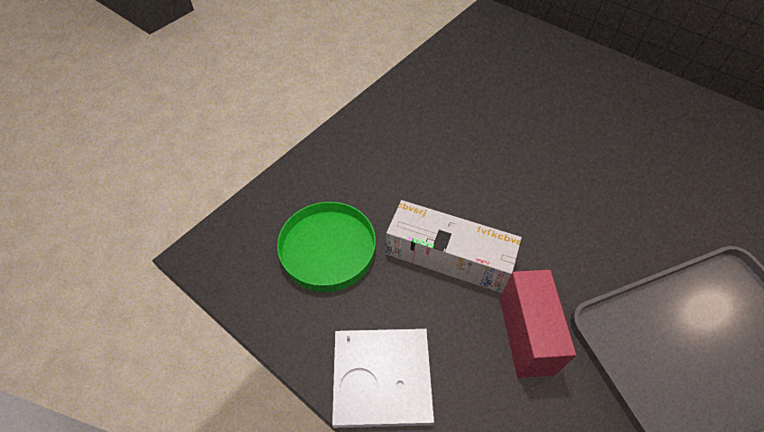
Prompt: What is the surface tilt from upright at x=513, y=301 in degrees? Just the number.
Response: 0

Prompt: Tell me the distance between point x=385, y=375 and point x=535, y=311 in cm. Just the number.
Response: 21

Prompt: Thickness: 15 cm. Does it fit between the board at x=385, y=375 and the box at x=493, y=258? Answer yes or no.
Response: no

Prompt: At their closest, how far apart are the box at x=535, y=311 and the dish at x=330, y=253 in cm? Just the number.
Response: 20

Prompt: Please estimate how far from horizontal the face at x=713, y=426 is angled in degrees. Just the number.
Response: 0

